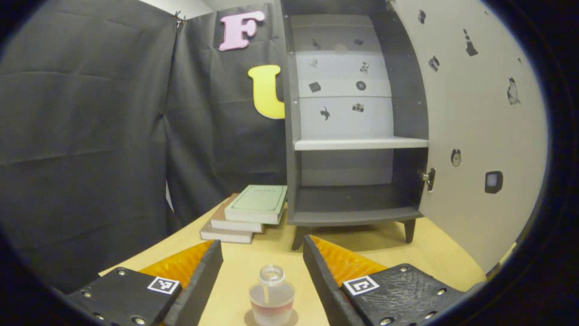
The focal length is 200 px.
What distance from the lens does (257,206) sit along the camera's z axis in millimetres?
607

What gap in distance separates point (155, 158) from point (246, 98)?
63.3cm

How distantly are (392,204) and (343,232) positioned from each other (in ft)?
0.66

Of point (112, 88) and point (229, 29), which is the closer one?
point (112, 88)

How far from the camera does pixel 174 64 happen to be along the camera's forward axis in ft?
2.91

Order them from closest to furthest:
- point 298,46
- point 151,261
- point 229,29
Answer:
point 151,261, point 298,46, point 229,29

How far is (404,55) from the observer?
1.422 feet

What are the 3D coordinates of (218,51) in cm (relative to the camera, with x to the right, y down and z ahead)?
(-40.0, -74.1, 88.0)

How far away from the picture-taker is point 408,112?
0.52 metres

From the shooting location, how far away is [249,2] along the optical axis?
5.699 feet

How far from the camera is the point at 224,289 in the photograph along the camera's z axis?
0.34 meters

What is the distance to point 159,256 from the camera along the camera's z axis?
407 millimetres

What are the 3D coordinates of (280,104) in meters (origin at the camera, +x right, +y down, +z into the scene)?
(-0.037, -0.311, 0.868)

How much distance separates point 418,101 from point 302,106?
428 millimetres

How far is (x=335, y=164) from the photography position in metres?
0.70

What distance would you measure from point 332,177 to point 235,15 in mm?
1235

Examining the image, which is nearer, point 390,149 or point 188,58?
point 390,149

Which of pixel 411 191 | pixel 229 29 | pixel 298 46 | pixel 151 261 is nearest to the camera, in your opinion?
pixel 151 261

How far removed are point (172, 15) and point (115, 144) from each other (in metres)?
1.16

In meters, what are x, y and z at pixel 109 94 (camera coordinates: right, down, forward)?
(-0.836, -0.351, 0.539)

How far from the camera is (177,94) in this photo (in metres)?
0.90

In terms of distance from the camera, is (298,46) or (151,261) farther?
(298,46)

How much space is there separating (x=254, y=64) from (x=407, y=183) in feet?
3.10
